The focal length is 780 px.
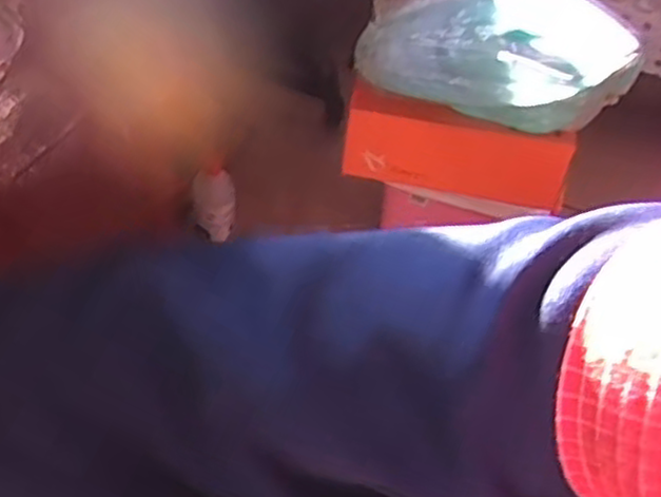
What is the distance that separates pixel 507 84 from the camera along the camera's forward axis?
967 mm

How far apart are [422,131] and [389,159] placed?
0.222ft

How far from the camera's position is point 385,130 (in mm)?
1050

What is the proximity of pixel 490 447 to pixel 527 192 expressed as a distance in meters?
0.92

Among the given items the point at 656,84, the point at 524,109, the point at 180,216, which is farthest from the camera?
the point at 656,84

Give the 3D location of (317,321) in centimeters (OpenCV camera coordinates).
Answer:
(-0.4, 2.1, 23.1)

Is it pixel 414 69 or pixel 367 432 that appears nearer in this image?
pixel 367 432

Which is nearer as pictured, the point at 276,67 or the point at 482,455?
the point at 482,455

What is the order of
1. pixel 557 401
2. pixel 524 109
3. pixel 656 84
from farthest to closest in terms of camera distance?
pixel 656 84 > pixel 524 109 > pixel 557 401

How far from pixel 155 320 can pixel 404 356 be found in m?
0.08

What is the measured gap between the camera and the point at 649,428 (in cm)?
19.5

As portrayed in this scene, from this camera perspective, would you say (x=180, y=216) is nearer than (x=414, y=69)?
No

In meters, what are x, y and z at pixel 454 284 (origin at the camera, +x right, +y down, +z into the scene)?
(0.035, 0.010, 0.223)

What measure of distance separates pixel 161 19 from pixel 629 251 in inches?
51.95

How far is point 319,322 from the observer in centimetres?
23.1

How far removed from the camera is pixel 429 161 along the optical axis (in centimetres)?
107.8

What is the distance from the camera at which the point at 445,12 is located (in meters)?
1.08

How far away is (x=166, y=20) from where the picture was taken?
1388 millimetres

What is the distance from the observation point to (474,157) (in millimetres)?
1061

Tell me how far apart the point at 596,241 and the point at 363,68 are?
2.791 feet

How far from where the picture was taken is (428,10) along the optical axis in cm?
110.1

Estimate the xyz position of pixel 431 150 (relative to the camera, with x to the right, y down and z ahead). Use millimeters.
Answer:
(137, -133, 1061)
